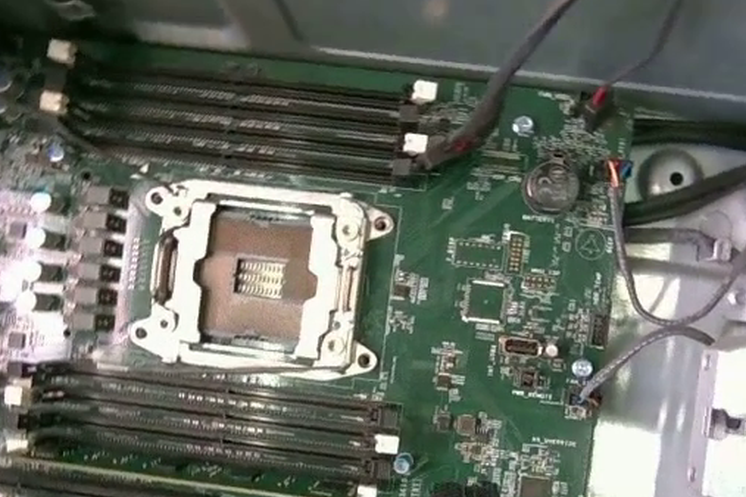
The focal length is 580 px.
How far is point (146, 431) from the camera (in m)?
0.239
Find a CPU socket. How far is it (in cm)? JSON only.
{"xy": [258, 263], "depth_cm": 23.8}
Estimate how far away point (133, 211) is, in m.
0.241
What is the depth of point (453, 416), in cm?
23.8
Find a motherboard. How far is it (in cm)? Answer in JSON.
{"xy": [255, 328], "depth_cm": 23.7}
